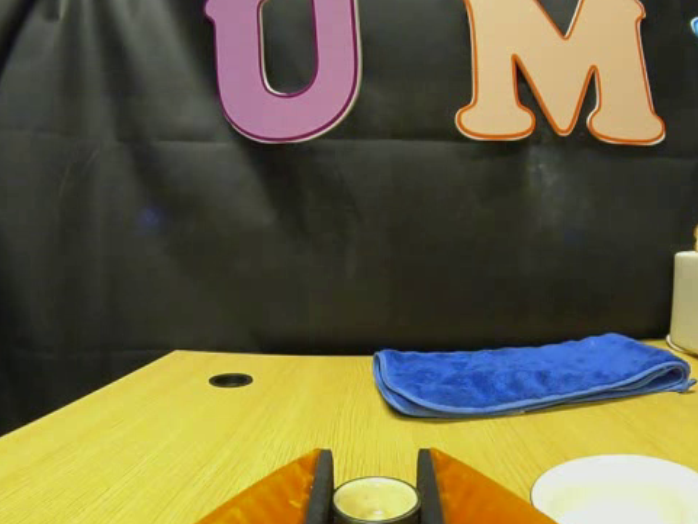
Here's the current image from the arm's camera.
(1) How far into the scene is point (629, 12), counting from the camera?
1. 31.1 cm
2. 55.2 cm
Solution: 2
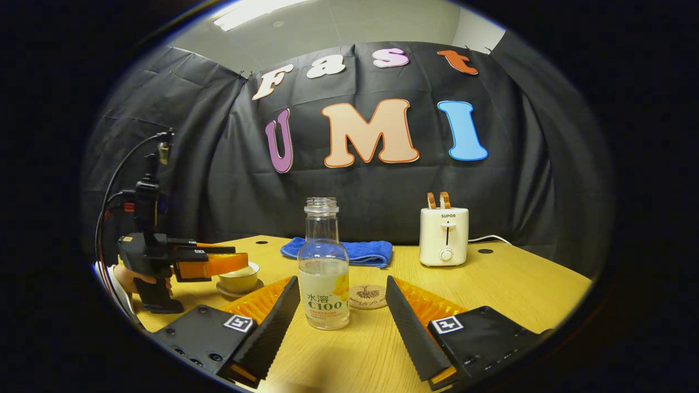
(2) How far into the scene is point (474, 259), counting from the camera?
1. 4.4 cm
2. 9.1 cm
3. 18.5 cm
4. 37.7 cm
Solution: 4
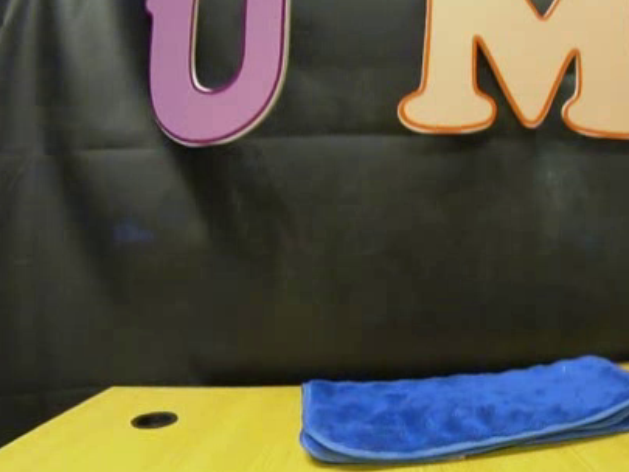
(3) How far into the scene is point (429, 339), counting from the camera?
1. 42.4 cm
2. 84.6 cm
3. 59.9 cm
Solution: 3
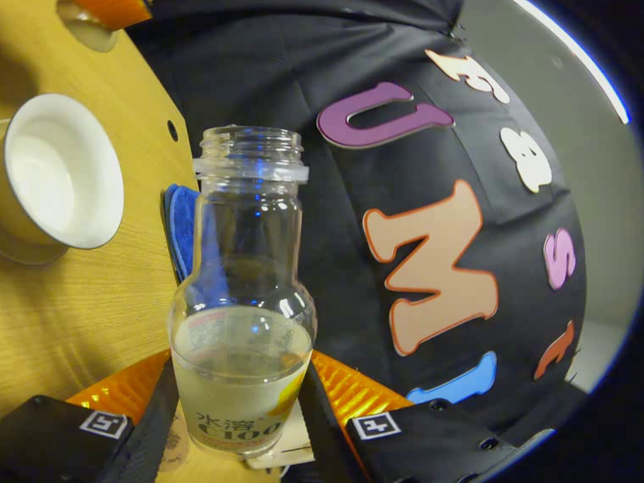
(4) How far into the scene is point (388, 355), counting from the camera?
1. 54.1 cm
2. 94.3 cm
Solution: 1
